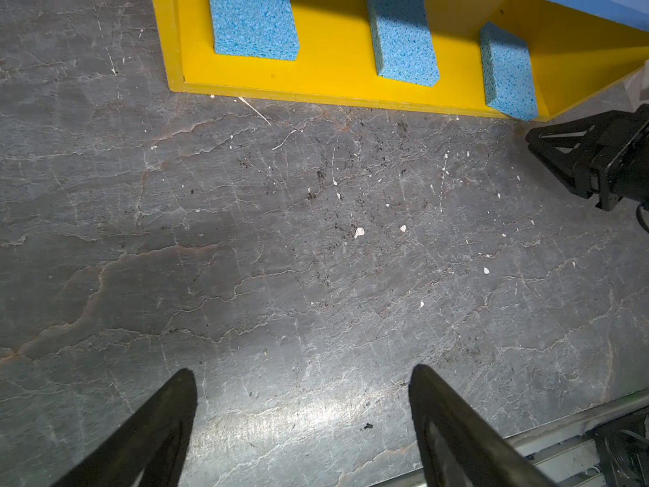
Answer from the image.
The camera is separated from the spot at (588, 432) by 32.4 cm.
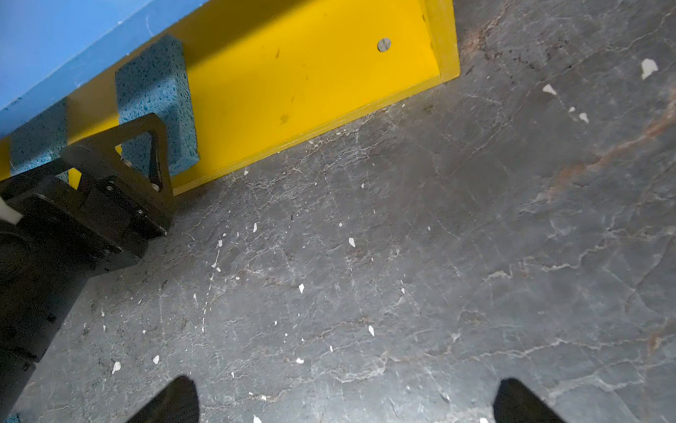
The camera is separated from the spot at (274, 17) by 27.1 cm.
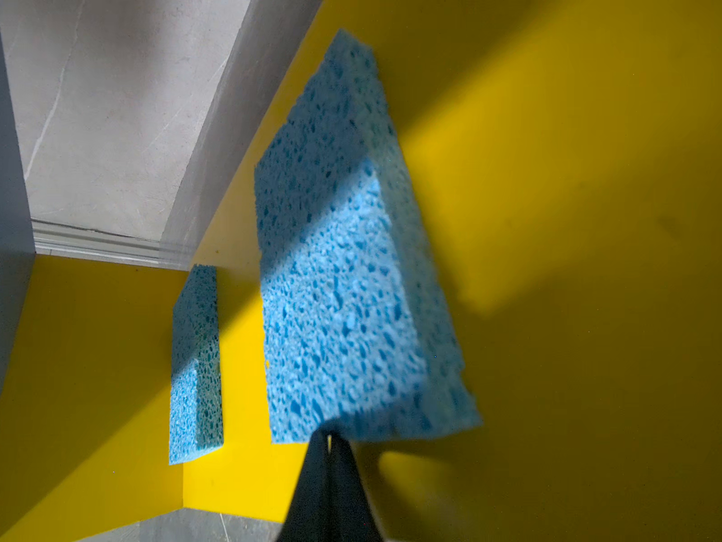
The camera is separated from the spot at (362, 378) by 7.9 cm.
